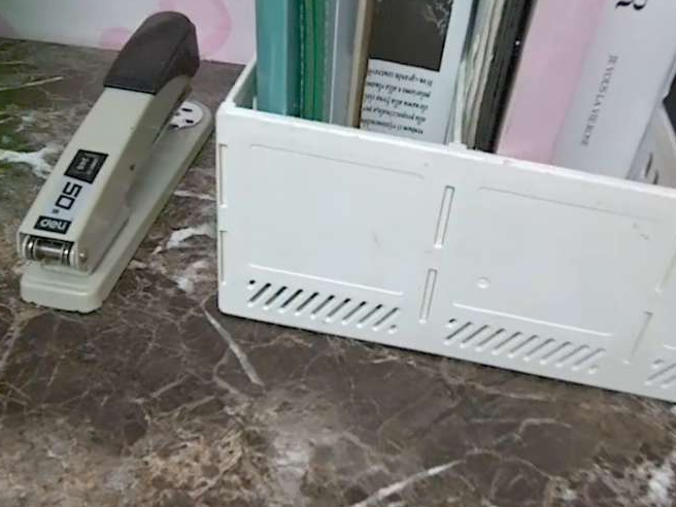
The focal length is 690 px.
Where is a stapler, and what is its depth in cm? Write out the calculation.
Pixel: (146, 129)
Edge pixels: (44, 305), (196, 36)
Size in pixels = √((196 - 44)² + (305 - 36)²) = 309 px
Real size ≈ 14.3 cm
Distance from the camera = focal length · real size / size in pixels = 690 · 14.3 / 309 = 31.9 cm
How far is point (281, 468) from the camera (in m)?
0.24
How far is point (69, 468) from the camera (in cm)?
22.7
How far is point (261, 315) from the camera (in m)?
0.28
